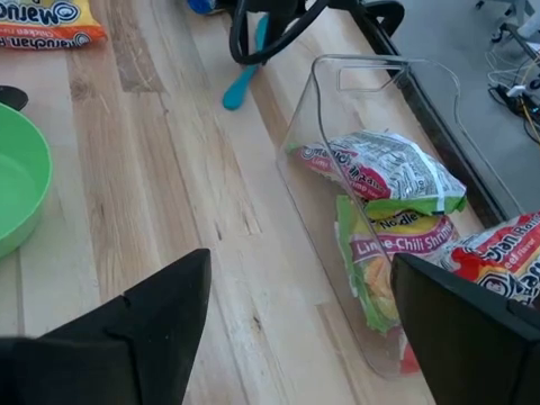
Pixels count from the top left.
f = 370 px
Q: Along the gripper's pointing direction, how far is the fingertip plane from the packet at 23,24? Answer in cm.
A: 24.9
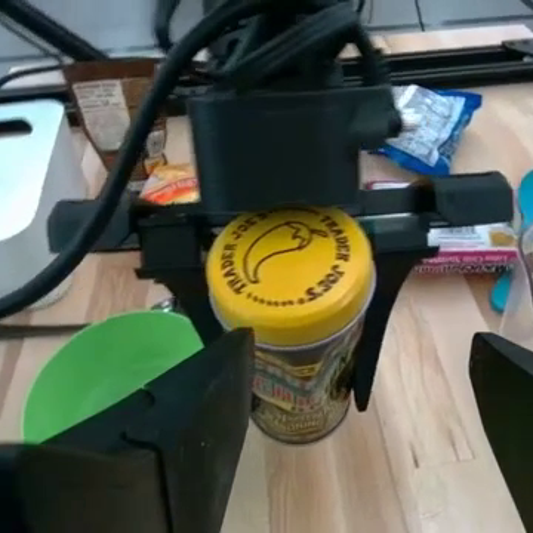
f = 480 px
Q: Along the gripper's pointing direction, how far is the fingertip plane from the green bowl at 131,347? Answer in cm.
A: 20.1
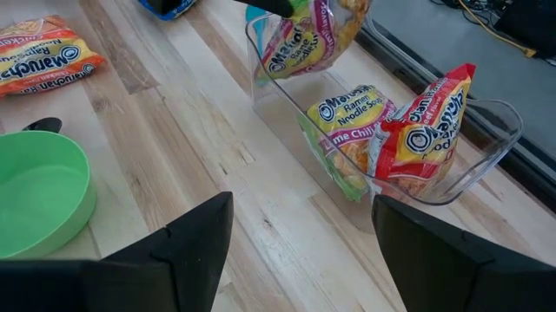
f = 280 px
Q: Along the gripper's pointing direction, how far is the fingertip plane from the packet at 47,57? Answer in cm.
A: 26.0
